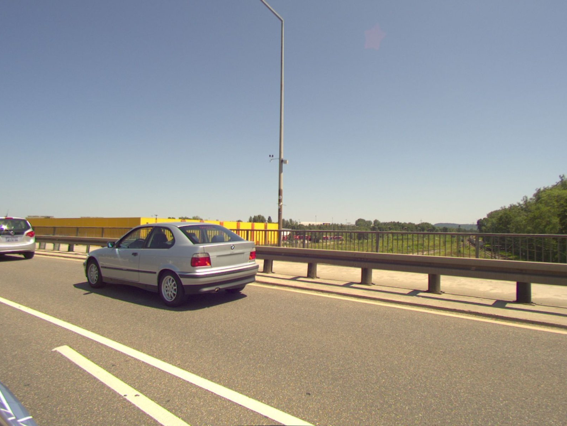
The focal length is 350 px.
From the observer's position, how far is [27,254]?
12.8 meters

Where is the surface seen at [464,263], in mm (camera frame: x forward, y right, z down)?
(5930, 3007, 813)

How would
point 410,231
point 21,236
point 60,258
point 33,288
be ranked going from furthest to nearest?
1. point 60,258
2. point 21,236
3. point 410,231
4. point 33,288

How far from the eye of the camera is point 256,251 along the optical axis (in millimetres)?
5649

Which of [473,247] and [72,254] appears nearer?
[473,247]

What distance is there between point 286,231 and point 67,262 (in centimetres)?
769

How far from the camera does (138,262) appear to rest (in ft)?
20.7

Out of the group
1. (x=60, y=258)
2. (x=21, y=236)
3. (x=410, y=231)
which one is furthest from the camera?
(x=60, y=258)

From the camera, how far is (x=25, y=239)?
12.3 metres

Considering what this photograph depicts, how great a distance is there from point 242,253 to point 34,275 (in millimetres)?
7108

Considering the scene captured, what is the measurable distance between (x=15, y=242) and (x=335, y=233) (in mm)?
10859

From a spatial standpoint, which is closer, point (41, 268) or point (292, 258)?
point (292, 258)

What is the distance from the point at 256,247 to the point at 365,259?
2.48 meters

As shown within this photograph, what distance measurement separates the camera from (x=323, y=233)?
11.0 meters

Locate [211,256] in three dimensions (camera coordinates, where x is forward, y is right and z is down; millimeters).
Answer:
(5231, -1072, 630)

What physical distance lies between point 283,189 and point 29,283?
7.78m

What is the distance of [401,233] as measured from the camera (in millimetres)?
9457

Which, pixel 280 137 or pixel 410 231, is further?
pixel 280 137

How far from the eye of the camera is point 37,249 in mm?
12523

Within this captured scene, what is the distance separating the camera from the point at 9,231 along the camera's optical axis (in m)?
11.9

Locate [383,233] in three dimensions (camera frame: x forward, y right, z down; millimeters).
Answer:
(9859, 2768, 548)

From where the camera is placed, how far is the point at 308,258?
307 inches

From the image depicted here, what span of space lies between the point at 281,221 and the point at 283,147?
8.30ft
